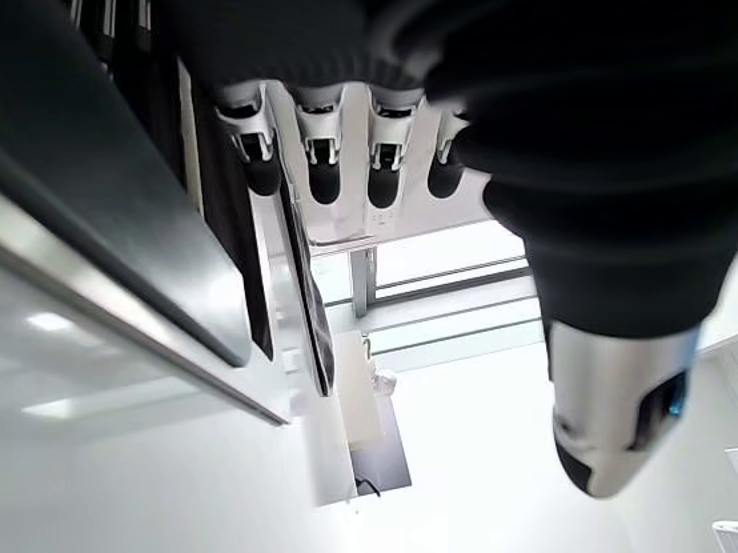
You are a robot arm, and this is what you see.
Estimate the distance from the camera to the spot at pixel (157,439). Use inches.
3.3

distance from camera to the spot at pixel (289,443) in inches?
8.7

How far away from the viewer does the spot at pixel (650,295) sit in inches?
2.5

